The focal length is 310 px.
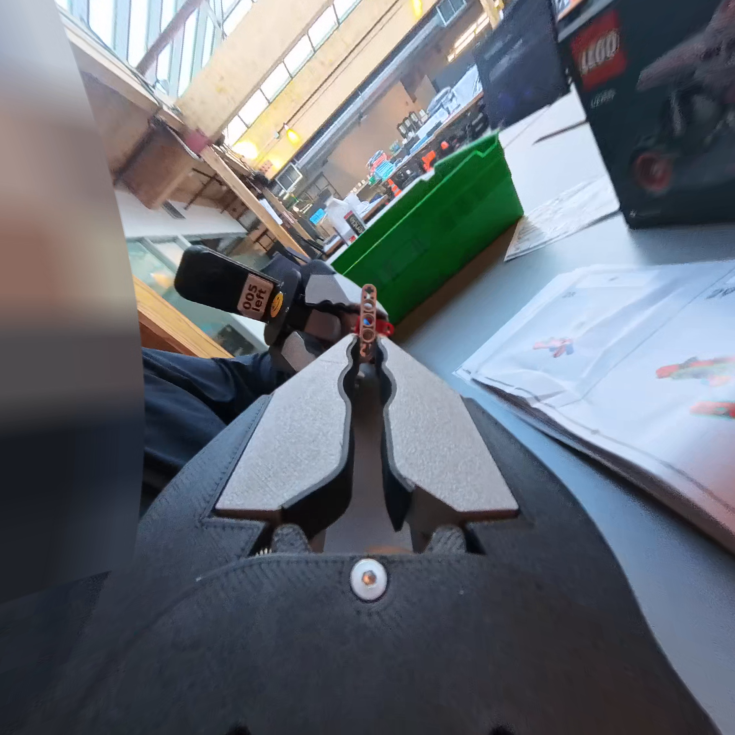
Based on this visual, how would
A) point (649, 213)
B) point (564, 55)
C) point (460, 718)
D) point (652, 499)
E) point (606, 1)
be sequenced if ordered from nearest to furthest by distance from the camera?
point (460, 718) < point (652, 499) < point (606, 1) < point (564, 55) < point (649, 213)

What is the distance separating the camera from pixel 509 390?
19.4 cm

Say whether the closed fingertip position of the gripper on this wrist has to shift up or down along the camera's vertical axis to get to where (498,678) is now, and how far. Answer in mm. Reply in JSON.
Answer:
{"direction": "down", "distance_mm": 55}

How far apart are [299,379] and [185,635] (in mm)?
68

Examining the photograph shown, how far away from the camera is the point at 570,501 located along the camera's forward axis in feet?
0.218

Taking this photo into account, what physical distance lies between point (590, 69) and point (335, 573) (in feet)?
0.969

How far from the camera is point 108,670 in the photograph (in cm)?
4.1

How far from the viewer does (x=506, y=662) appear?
4.1 centimetres

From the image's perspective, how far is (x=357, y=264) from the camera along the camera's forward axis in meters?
0.390

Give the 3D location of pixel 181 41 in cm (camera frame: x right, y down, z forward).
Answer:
(-246.7, -432.7, 409.3)

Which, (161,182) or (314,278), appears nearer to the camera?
(314,278)

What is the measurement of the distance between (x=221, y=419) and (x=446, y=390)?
1.358ft

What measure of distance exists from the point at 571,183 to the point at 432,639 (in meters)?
0.484

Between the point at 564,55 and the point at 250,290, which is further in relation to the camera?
the point at 250,290

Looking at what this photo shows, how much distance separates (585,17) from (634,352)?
191 millimetres

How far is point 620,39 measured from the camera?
0.169 m

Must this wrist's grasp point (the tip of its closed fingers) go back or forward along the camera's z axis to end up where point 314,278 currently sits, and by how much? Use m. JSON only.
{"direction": "forward", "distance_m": 0.101}

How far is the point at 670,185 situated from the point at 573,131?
0.418 meters

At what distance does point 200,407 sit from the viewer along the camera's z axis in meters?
0.385

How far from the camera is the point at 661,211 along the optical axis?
0.218m

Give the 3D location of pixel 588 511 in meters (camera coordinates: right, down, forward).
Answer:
(0.099, 0.064, 0.138)

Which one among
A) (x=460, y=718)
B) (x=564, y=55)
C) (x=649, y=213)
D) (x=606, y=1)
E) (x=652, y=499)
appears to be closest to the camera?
(x=460, y=718)

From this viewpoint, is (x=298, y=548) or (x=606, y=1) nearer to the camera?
(x=298, y=548)

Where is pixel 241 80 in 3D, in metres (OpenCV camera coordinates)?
(-1.675, -3.811, 4.095)

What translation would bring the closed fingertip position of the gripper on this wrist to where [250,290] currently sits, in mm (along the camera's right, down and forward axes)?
(-108, -58, 134)

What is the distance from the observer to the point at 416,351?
34.5 cm

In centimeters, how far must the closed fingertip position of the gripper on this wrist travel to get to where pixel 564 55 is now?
22.8
